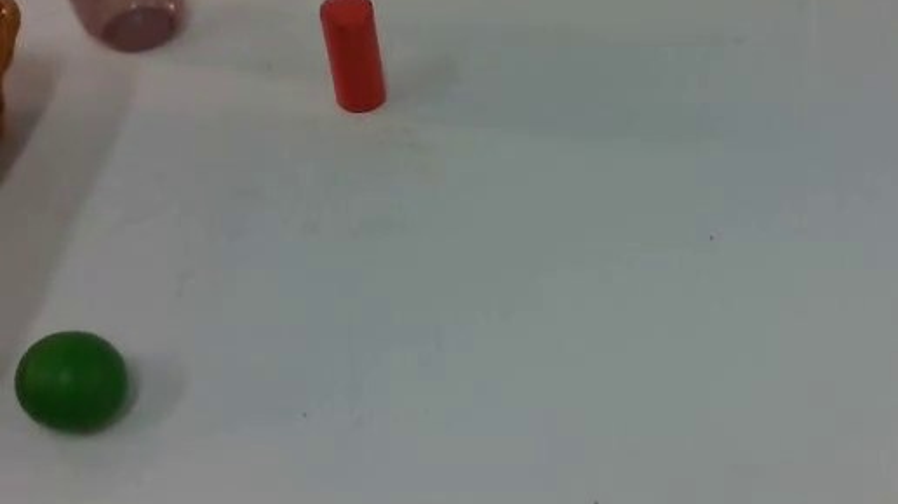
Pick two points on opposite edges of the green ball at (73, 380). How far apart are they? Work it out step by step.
Real size ≈ 4.4 cm
Endpoints: (73, 331), (73, 433)
Size in the image = 433 - 331 = 102 px
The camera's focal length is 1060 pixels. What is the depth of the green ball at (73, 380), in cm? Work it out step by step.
Distance = focal length * real size / size in the image = 1060 * 4.4 / 102 = 45.7 cm
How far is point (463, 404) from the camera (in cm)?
48.2
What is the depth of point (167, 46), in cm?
65.9
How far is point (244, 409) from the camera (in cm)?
48.1
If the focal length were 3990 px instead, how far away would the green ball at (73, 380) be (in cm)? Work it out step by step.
Distance = focal length * real size / size in the image = 3990 * 4.4 / 102 = 172.1 cm
